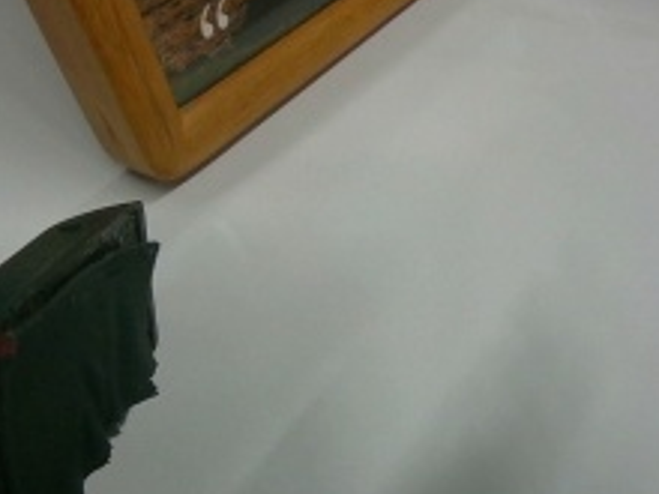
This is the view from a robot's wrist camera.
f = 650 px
Depth-wise, which is further back, point (322, 252) or point (184, 447)?
Answer:
That would be point (322, 252).
Report the point-to-point distance between point (148, 348) and point (256, 366).
Answer:
0.054 m
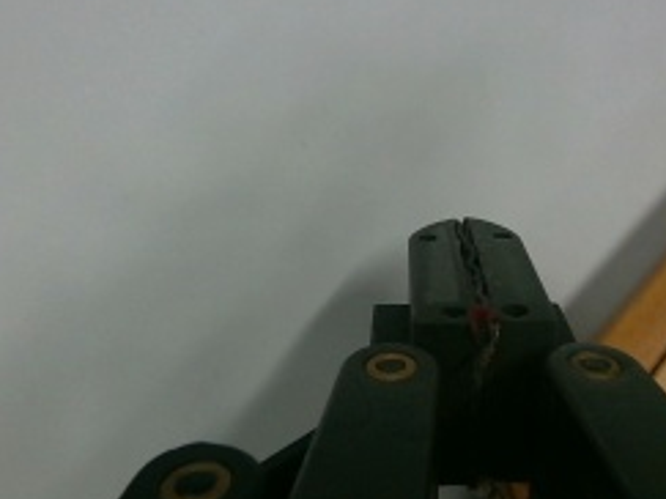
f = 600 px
Report the point-to-point distance between point (582, 138) and point (527, 423).
Answer:
0.078 m
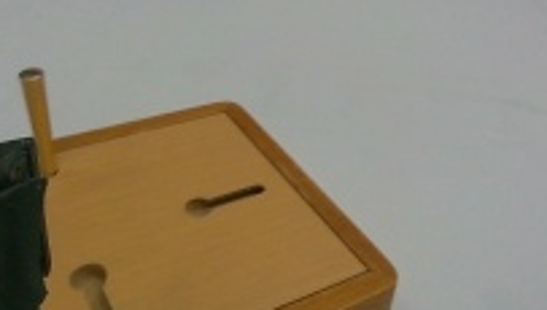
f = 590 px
Report the point-to-point distance between point (22, 36) and point (122, 308).
Answer:
0.248 m
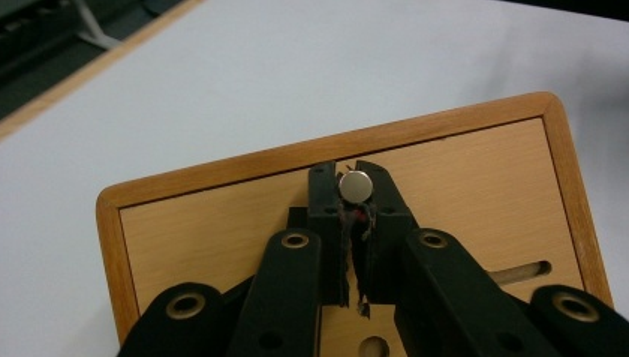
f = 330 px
Report the point-to-point distance between point (488, 189) and point (453, 129).
Answer:
0.024 m
